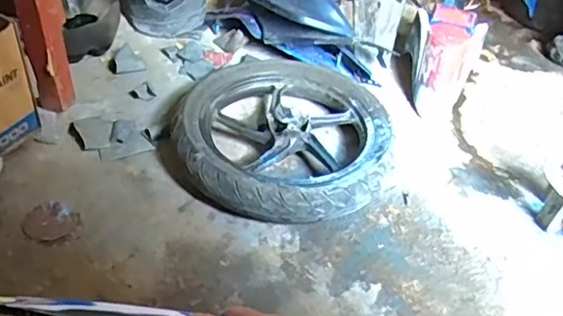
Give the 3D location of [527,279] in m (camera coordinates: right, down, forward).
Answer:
(0.466, 0.230, 1.050)

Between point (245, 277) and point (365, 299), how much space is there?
8.34 inches

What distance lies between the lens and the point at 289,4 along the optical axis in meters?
1.403

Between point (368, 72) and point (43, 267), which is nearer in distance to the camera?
point (43, 267)

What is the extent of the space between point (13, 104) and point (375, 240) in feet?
2.389

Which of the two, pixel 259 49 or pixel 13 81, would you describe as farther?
pixel 259 49

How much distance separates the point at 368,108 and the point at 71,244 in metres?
0.687

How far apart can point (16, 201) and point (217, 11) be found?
83.3 centimetres

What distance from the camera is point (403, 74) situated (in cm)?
149.3

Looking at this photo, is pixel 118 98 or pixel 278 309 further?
pixel 118 98

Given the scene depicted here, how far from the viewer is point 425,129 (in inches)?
54.01

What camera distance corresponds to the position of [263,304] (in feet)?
3.055

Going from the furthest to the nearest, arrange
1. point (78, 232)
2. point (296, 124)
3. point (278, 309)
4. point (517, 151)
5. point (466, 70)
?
point (466, 70), point (517, 151), point (296, 124), point (78, 232), point (278, 309)

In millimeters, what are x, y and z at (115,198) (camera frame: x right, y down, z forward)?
(-329, 79, 1093)

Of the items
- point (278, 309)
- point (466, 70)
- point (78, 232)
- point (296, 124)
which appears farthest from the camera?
point (466, 70)

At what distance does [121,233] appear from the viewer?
102.3 cm

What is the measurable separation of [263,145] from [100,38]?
0.547 metres

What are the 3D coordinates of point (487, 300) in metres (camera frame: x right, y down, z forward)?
(0.366, 0.254, 0.984)

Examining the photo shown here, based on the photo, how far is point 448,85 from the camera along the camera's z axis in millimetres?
1415

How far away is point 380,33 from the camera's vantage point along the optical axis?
1469mm

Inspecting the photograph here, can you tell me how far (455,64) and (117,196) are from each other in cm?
88.2

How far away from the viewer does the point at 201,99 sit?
124.3cm

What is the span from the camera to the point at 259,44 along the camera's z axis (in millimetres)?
1521
